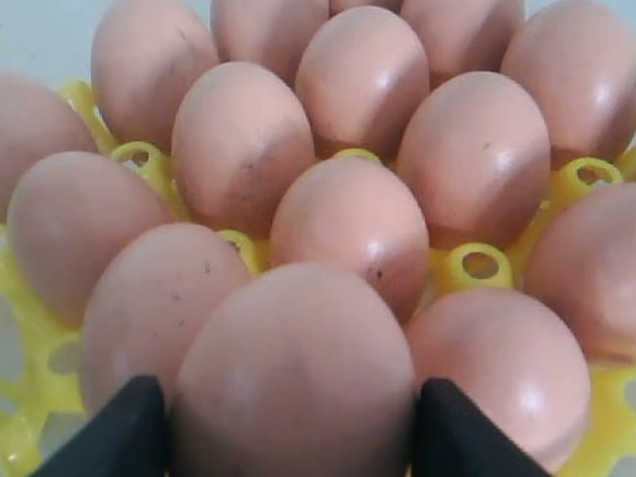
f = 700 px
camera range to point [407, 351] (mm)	116
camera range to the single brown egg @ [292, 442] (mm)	99
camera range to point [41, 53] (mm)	324
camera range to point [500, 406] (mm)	134
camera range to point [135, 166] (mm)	212
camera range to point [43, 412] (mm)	172
